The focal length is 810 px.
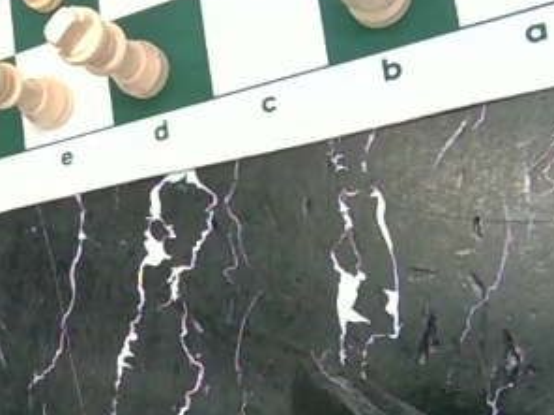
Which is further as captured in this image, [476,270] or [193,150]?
[193,150]

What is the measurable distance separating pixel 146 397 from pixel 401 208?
10.1cm

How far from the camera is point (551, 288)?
0.232 metres

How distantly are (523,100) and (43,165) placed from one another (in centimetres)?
15.4

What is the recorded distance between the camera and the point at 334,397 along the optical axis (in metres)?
0.126

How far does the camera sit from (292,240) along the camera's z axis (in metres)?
0.254

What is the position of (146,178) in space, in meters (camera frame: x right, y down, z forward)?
(-0.044, -0.010, 0.271)

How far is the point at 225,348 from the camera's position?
0.258 m

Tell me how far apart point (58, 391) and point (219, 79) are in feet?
0.395

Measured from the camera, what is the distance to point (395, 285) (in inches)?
9.61

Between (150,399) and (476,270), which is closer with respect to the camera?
(476,270)

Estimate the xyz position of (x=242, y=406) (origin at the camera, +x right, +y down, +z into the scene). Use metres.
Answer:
(-0.011, 0.062, 0.254)

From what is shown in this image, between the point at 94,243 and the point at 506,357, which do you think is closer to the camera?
the point at 506,357

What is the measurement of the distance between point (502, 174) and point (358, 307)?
5.3 centimetres

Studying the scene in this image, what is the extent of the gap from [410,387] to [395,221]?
0.048 metres

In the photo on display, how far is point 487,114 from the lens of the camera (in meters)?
0.242

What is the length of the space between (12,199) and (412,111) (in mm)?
141

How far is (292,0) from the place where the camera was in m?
0.261

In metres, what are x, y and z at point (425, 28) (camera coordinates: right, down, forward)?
(0.040, -0.050, 0.248)

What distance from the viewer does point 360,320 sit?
9.69 inches

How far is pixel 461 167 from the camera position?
0.795 feet
